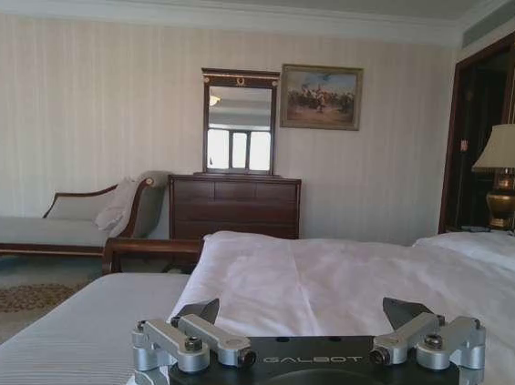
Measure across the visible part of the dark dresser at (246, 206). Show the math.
True size ≈ 111.9 cm
Edges: (169, 206), (299, 206)
Size in pixels = 299 − 169 = 130 px
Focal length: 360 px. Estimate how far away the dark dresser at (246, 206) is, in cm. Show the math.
Depth = focal length × true size ÷ size in pixels = 360 × 111.9 ÷ 130 = 309.9 cm
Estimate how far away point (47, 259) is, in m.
3.252
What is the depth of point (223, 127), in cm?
346.0
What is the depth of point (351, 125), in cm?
357.9
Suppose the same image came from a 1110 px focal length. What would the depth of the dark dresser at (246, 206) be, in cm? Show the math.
Depth = focal length × true size ÷ size in pixels = 1110 × 111.9 ÷ 130 = 955.5 cm
